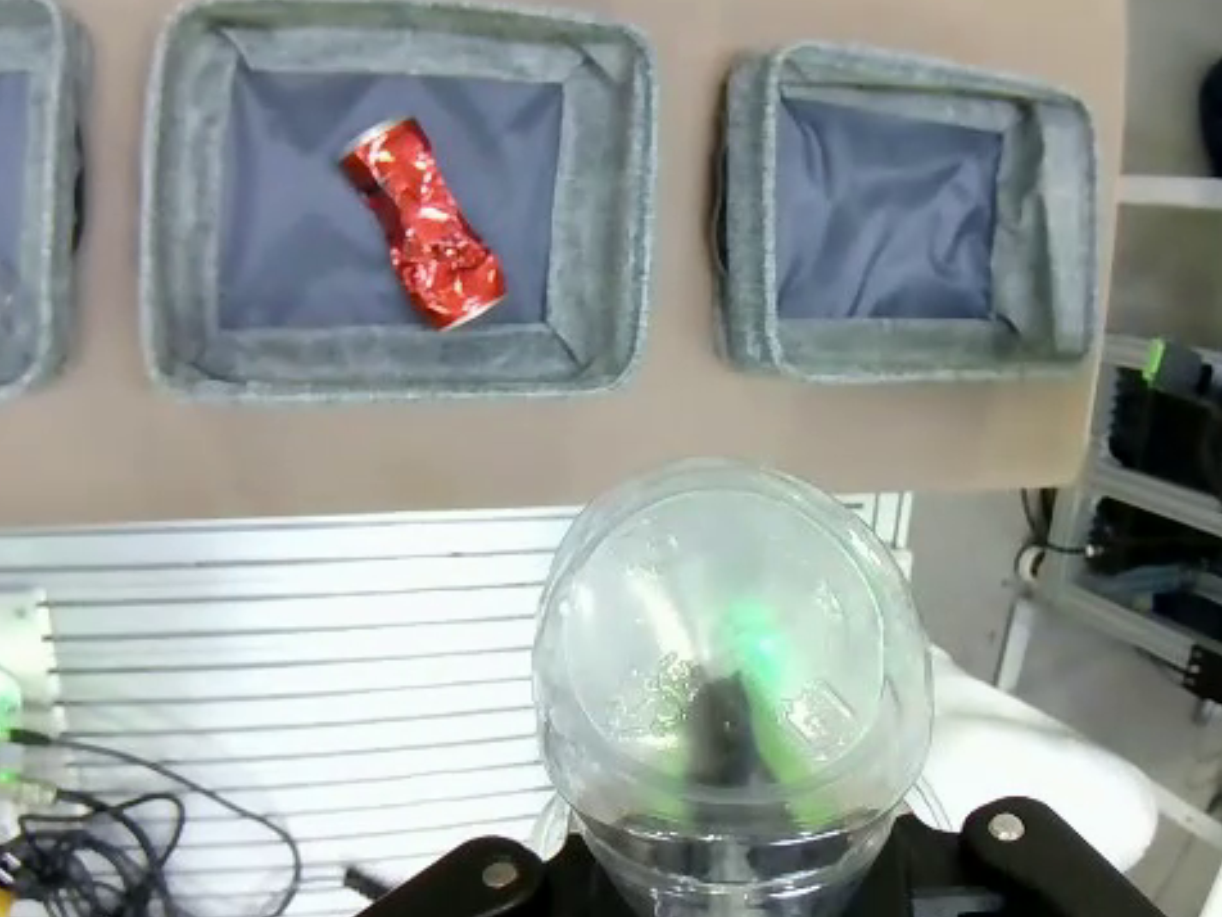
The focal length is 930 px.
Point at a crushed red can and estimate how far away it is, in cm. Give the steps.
Pixel: (447, 270)
Opposite edges: (389, 242), (456, 203)
Apparent size = sqrt((456 - 389)**2 + (242 - 203)**2) = 78 px
Actual size ~ 4.5 cm
Distance = focal length * actual size / apparent size = 930 * 4.5 / 78 = 53.7 cm
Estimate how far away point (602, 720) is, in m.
0.102
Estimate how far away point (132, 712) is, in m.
0.681
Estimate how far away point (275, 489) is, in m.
0.556
